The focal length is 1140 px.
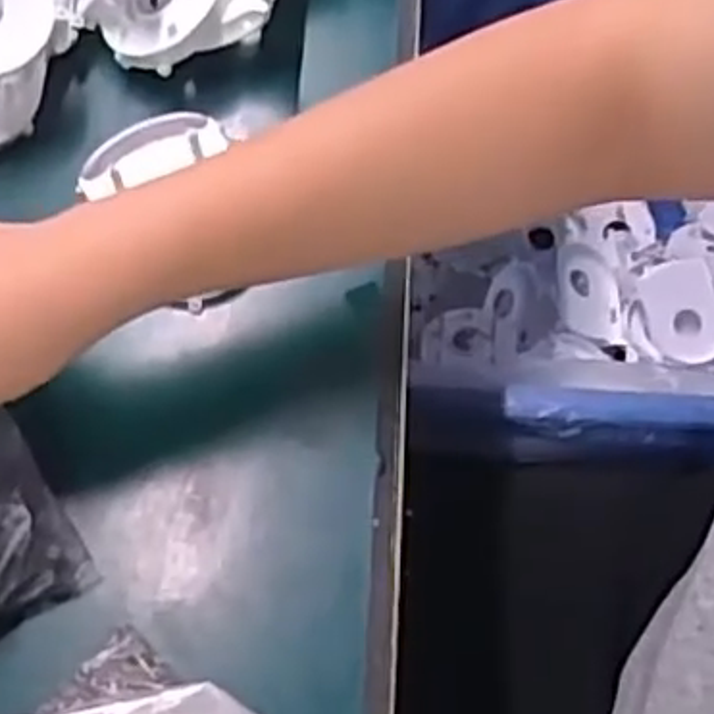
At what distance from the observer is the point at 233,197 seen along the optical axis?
1.319 ft

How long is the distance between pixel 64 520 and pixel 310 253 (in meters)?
0.14

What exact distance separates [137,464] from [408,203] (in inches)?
5.94

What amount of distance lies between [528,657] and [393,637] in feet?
0.65

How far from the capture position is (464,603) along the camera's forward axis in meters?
0.59

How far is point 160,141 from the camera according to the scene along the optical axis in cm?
49.6

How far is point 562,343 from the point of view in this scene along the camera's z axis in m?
0.82

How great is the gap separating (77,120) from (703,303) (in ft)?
1.73

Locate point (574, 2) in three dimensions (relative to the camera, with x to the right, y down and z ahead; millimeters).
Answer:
(76, -124, 399)

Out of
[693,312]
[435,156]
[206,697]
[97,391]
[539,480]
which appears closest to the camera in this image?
[206,697]

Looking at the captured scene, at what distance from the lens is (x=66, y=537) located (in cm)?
43.1

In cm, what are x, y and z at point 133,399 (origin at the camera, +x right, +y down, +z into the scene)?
(-9.1, 1.7, 46.8)

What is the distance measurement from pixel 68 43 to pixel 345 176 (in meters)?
0.19

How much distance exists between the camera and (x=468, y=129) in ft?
1.32

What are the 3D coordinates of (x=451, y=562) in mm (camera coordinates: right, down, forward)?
(49, 106, 586)

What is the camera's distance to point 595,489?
23.64 inches

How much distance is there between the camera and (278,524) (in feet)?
1.43

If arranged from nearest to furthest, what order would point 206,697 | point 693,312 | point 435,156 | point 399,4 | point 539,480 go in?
point 206,697, point 435,156, point 399,4, point 539,480, point 693,312

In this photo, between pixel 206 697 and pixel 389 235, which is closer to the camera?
pixel 206 697

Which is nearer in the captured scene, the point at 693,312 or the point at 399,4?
the point at 399,4

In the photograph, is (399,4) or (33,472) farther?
(399,4)

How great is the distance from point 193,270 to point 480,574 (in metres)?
0.26

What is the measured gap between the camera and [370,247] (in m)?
0.42
